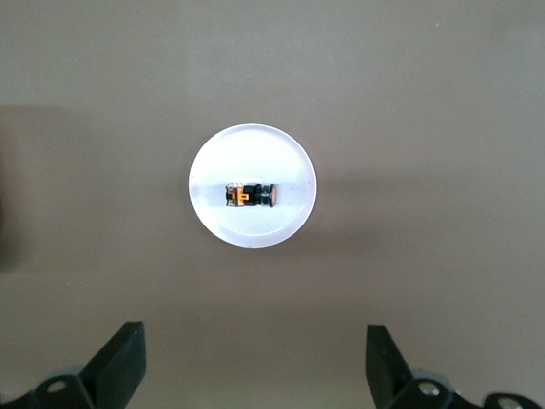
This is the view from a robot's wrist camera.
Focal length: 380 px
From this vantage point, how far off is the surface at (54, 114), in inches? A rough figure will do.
22 in
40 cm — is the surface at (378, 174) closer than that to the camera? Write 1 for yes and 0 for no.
0
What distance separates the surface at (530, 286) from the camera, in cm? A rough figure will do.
59 cm
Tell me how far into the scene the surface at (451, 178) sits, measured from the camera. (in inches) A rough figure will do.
22 in
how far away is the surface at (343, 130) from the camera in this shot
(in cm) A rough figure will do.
54 cm
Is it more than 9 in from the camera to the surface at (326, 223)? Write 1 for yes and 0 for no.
1
